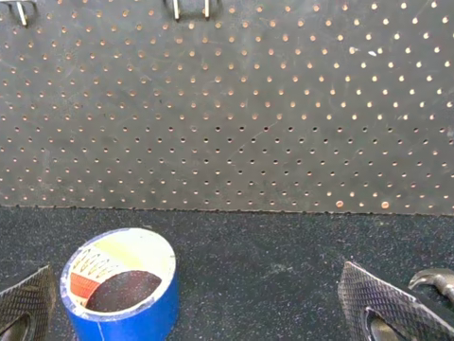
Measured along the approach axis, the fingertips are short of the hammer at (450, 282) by 0.12 m.
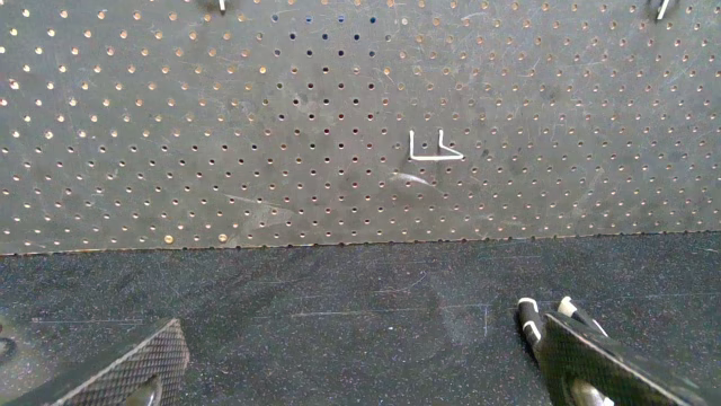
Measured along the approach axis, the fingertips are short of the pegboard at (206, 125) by 0.24 m.
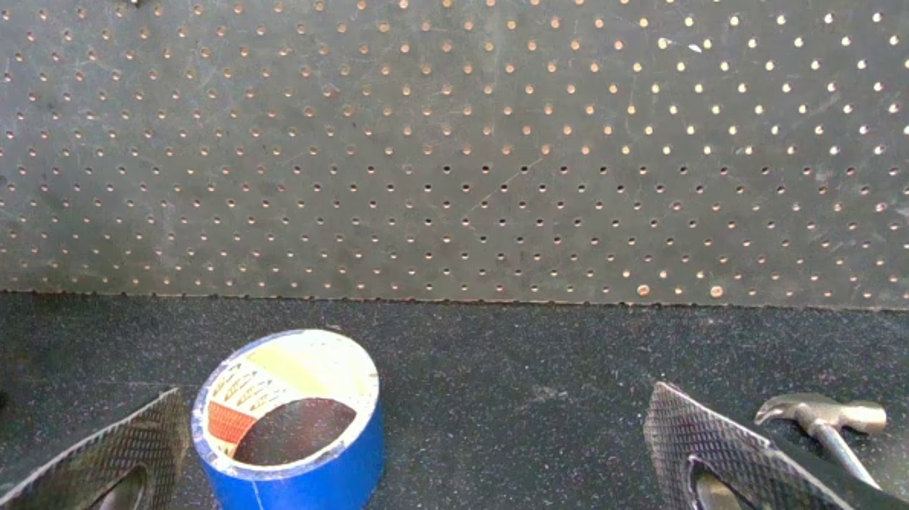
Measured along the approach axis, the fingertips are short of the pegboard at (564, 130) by 0.24 m.
